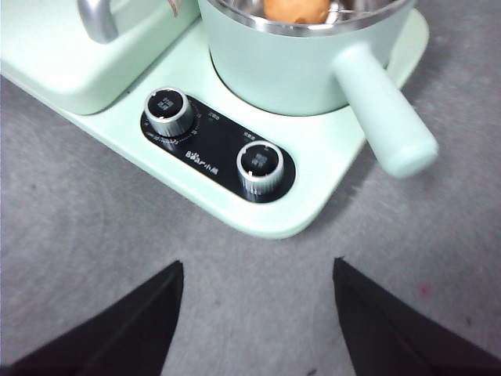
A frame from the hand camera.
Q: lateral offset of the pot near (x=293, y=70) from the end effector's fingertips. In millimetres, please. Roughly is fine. right: 23 mm
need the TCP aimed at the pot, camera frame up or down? up
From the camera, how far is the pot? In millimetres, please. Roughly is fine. 233 mm
